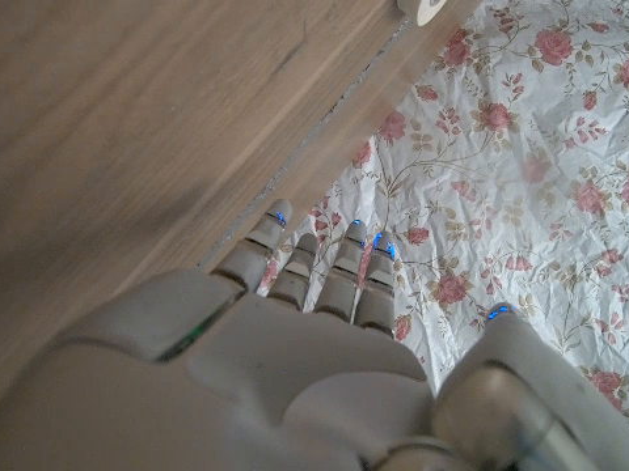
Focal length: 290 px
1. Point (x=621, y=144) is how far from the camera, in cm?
approx. 51.8cm
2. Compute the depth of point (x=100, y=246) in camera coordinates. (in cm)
approx. 16.9cm
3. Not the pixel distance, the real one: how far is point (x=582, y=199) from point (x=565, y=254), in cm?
approx. 10.6cm
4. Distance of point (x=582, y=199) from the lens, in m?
approx. 0.514m
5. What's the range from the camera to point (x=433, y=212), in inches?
approx. 21.5in
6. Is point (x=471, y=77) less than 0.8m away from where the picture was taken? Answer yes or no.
yes
